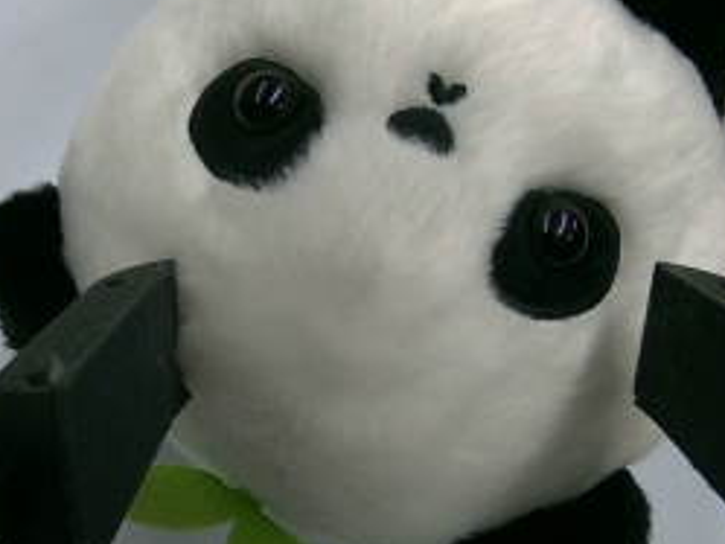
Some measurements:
1. What distance is there between the surface at (x=123, y=429) and the surface at (x=656, y=85)? Tell me briefly.
Somewhere around 9.6 cm.
2. Depth estimate for the surface at (x=656, y=85), please. Tell me briefly.
Estimated at 10.4 cm.
3. How long would a straight line from the surface at (x=467, y=394) to the surface at (x=624, y=510) be? Answer in a sentence.
My estimate is 4.5 cm.
4. Which object, the surface at (x=120, y=1) or the surface at (x=624, y=510), has more distance to the camera? Tell me briefly.
Probably the surface at (x=120, y=1).
5. how far away is the surface at (x=74, y=24) from the camera in this shot
Tell me briefly.
Estimated at 23.4 cm.
6. Between the surface at (x=467, y=394) and the surface at (x=123, y=429), which is further from where the shot was taken? Answer in a sentence.
I'd go with the surface at (x=467, y=394).
7. Give the depth of the surface at (x=560, y=33) relative to the camera. Tell me briefly.
Roughly 9.9 cm.
8. Determine the distance from the surface at (x=120, y=1) to the surface at (x=560, y=33). Tell me briefly.
Just about 20.3 cm.
